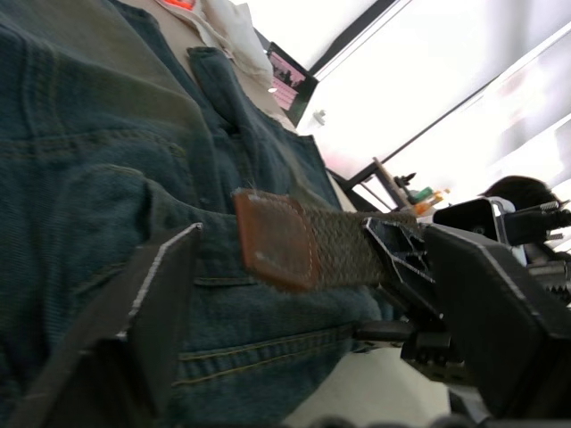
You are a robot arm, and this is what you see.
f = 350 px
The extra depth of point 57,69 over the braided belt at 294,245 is 4.8 centimeters.
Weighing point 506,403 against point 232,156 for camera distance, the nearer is point 506,403.
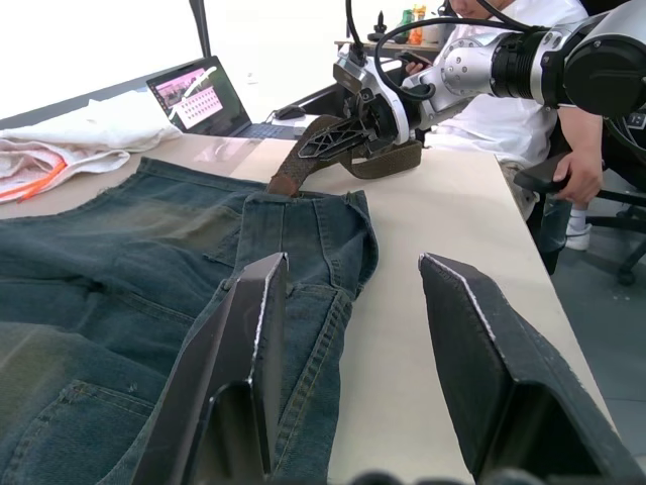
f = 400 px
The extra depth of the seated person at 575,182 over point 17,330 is 54.3 centimeters.
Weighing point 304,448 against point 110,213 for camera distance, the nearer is point 304,448.
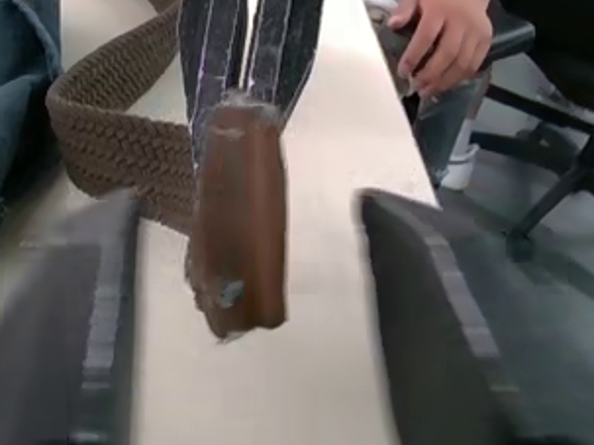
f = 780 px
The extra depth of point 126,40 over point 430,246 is 22.9 centimeters.
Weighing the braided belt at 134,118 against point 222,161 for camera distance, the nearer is point 222,161.
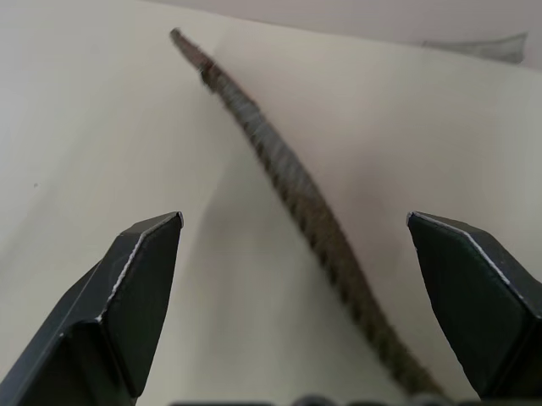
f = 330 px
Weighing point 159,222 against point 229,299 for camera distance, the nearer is point 159,222.
